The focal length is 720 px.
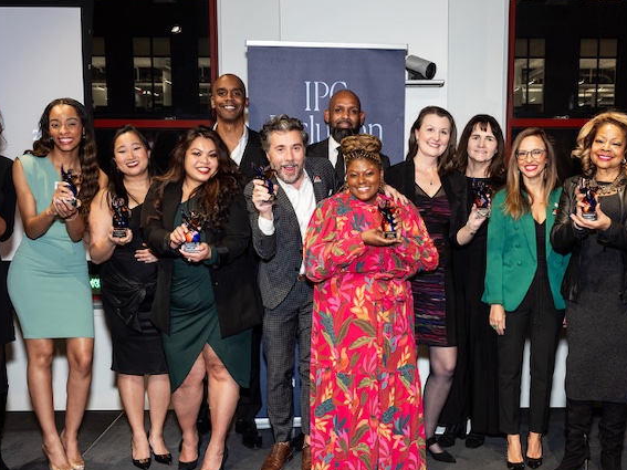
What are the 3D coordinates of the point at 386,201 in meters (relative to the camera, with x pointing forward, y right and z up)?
(3.31, 0.34, 0.15)

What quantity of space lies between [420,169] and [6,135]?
2866 millimetres

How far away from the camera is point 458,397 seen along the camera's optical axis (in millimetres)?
4163

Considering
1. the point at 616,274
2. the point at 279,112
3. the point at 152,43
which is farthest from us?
the point at 152,43

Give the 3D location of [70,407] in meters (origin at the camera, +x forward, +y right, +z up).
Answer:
(3.96, -1.31, -0.93)

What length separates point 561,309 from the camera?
147 inches

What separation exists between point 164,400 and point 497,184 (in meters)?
2.19

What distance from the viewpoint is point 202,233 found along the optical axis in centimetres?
363

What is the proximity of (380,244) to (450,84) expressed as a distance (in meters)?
2.21

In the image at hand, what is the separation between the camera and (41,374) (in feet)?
12.6

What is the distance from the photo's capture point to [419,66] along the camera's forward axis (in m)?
4.88

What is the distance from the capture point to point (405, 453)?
357 cm

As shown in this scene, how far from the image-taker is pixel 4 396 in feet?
12.9

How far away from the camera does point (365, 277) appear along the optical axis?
350 cm

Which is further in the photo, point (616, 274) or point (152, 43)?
point (152, 43)

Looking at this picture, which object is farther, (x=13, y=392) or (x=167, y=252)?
(x=13, y=392)

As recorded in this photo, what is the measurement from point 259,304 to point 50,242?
1.12 meters

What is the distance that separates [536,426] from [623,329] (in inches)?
30.5

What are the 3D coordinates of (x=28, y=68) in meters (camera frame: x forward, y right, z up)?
(4.92, -1.88, 1.10)

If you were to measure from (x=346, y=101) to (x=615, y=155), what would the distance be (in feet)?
5.19

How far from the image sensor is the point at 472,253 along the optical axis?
4010 mm

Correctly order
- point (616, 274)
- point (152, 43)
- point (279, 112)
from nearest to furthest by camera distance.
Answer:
point (616, 274), point (279, 112), point (152, 43)

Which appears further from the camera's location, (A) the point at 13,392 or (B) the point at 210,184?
(A) the point at 13,392
